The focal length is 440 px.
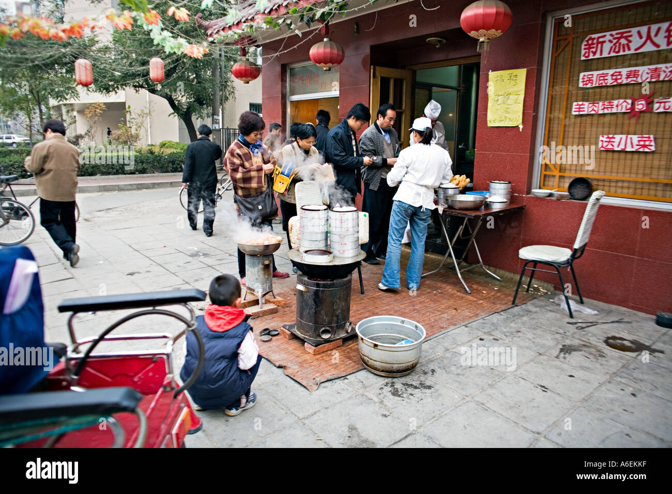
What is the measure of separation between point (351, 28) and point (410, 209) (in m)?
4.36

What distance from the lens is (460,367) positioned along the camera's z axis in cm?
382

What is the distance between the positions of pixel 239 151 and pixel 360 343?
2.71 meters

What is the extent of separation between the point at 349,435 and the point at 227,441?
0.79m

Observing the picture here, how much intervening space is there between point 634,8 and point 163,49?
15123 millimetres

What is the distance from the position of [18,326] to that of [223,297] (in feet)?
3.97

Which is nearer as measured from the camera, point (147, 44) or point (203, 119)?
point (147, 44)

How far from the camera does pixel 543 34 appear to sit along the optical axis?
5.47 meters

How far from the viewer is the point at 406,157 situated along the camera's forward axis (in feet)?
17.4

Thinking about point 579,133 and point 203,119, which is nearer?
point 579,133

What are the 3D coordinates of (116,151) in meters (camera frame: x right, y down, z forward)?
(-9.18, -3.99, 18.45)

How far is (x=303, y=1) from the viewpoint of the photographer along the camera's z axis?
20.8 ft

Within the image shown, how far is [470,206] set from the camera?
17.9 ft

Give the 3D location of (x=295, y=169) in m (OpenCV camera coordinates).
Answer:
(-0.53, -1.02, 5.82)

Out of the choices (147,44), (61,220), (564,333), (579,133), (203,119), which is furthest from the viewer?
(203,119)

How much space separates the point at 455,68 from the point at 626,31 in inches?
206

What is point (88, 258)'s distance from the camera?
694 cm

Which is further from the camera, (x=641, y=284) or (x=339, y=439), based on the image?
(x=641, y=284)

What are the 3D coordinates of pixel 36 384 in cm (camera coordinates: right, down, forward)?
(-136, 62, 201)

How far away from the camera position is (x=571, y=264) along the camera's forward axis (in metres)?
4.84

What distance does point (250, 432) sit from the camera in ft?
9.60

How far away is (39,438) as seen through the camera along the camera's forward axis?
175 centimetres
